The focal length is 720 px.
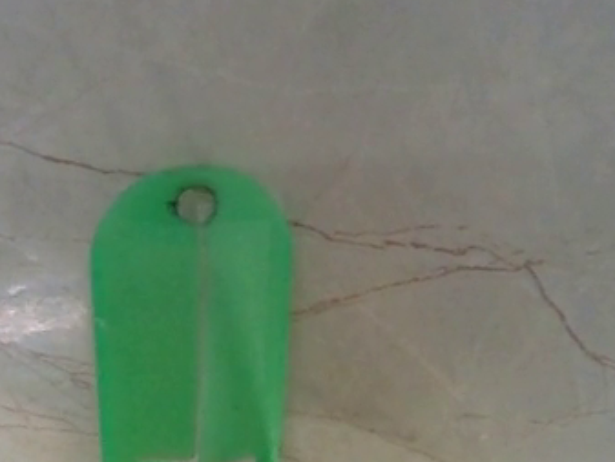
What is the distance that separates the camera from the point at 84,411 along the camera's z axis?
8.8 cm

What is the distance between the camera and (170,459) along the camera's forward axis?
0.09 m

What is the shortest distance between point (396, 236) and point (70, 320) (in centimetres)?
4.0

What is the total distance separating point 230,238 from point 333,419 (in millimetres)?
28

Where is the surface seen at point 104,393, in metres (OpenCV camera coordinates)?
(-0.025, 0.020, 0.084)

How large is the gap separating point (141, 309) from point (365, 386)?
1.14 inches

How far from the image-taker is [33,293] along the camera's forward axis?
83mm

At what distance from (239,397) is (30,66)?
1.72 inches

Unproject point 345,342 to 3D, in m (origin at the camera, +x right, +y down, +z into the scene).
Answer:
(0.004, 0.013, 0.086)

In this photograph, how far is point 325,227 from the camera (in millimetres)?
81

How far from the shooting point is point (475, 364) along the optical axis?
8.7cm

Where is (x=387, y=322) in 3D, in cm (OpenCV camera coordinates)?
(0.9, 1.1, 8.5)

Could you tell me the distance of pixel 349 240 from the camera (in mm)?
81

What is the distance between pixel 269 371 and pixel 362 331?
0.039ft

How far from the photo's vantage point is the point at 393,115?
7.7 cm

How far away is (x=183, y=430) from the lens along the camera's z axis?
0.09m

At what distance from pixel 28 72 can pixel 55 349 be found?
3.3cm

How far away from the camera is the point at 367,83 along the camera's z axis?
0.07 metres
